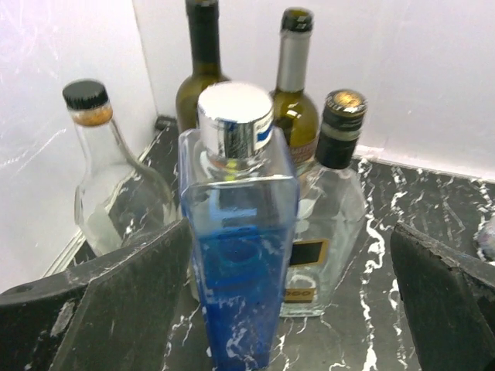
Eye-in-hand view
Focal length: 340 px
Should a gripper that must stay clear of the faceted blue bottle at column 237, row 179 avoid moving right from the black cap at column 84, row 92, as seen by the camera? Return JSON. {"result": "yes"}
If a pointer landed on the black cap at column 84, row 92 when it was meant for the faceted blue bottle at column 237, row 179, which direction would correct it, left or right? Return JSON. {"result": "right"}
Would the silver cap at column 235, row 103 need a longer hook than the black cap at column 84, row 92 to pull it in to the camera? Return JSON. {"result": "no"}
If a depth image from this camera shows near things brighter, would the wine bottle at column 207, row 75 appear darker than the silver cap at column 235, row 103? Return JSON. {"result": "yes"}
